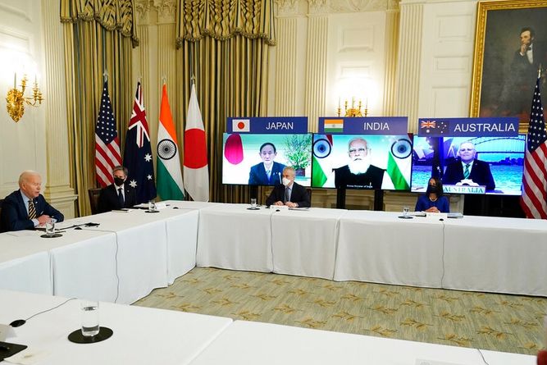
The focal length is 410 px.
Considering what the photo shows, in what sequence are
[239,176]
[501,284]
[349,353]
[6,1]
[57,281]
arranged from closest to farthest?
[349,353] < [57,281] < [501,284] < [6,1] < [239,176]

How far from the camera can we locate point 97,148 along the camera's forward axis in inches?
245

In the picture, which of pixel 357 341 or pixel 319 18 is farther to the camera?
pixel 319 18

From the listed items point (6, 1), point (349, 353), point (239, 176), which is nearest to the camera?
point (349, 353)

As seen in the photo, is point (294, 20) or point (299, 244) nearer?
point (299, 244)

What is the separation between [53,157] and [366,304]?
15.1 feet

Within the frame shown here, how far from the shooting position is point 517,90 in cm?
599

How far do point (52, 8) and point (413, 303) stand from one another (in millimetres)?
5801

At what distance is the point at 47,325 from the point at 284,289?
8.83 ft

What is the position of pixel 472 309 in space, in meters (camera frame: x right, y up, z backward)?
(1.73, -1.10, -3.53)

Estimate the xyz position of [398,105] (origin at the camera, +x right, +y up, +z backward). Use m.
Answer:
(1.94, 1.20, -6.43)

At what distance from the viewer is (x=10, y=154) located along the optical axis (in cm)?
509

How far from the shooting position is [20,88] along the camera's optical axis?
517 cm

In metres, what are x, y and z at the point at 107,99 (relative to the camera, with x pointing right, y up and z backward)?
(-2.49, 1.25, -6.29)

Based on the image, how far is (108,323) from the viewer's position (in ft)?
5.16

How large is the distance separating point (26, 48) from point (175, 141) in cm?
240

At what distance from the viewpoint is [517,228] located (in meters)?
3.75

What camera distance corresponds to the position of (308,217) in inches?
169

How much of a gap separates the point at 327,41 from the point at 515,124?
3.07 metres

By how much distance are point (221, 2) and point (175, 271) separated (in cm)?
492

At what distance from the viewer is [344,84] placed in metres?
6.73

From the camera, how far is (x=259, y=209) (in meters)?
4.73

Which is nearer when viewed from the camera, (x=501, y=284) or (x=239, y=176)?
(x=501, y=284)
